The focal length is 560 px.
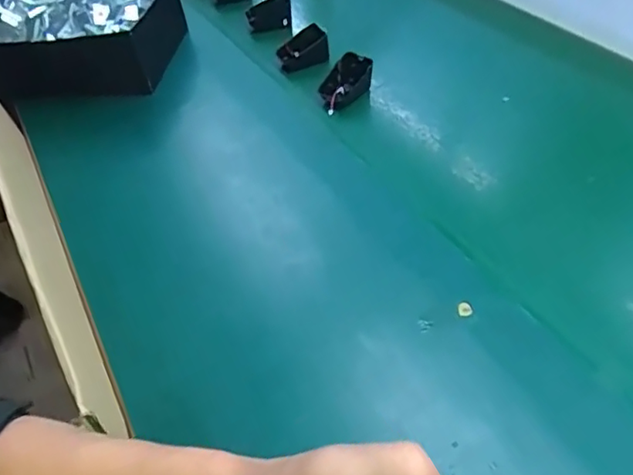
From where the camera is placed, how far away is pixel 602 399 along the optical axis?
1.262 ft

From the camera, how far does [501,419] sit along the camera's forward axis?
37.5cm

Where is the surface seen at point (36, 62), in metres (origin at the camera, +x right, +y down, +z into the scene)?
(-0.342, -0.214, 0.680)

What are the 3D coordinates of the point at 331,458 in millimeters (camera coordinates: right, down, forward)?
(5, 80, 202)

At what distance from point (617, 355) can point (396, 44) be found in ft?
3.384

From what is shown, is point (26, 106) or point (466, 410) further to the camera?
point (26, 106)

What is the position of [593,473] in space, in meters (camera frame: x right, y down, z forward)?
(0.173, 0.148, 0.347)

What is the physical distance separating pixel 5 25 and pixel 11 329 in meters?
0.395

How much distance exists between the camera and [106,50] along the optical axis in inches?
26.19

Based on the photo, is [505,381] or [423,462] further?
[505,381]

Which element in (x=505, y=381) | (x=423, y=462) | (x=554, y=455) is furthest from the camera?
(x=505, y=381)

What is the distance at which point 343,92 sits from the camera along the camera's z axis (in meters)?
0.668

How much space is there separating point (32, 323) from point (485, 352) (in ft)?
1.744

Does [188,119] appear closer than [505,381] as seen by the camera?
No

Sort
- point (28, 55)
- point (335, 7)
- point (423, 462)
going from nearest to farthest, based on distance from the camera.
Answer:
point (423, 462), point (28, 55), point (335, 7)

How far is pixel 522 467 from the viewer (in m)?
0.352

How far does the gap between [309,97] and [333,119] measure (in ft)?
0.187

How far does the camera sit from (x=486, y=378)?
1.303 feet

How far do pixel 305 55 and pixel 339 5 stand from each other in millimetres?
662

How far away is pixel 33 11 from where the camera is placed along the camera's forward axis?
0.700 meters

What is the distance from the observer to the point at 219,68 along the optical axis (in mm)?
749

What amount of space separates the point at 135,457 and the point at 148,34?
579 millimetres

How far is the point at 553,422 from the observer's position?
1.222ft
